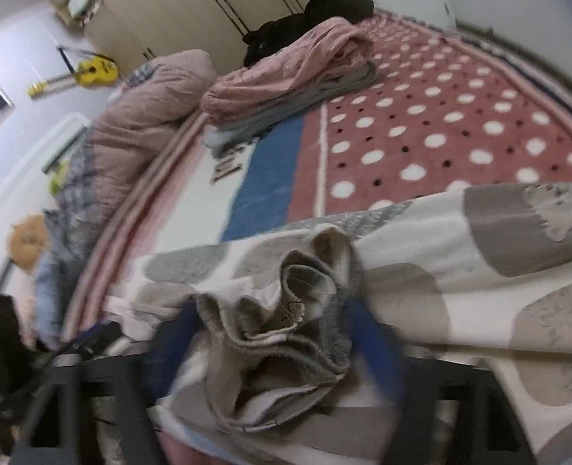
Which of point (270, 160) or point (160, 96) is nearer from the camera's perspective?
point (270, 160)

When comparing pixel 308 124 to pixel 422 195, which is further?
pixel 308 124

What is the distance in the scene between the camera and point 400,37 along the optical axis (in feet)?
1.212

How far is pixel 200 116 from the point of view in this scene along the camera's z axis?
73.7 centimetres

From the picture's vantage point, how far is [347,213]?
0.173 m

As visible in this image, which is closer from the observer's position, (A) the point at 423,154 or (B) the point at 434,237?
(B) the point at 434,237

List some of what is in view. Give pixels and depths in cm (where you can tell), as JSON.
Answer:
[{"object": "bunched hem", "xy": [300, 306]}, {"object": "pants", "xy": [485, 249], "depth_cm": 9.2}]

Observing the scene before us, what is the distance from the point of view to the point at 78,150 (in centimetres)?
58.8

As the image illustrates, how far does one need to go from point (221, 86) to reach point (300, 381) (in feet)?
1.243

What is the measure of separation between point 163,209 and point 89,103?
6.943 ft

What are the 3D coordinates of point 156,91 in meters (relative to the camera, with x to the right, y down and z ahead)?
(-0.463, -0.515, 0.727)

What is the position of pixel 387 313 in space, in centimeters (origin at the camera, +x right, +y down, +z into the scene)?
(4.9, 3.9, 11.0)

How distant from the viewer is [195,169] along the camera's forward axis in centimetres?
42.2

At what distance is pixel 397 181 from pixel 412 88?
155 mm

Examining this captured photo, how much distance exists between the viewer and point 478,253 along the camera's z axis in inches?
3.69

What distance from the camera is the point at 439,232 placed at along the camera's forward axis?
108 millimetres

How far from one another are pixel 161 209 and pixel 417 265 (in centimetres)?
40.1

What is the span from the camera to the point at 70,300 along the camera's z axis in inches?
17.82
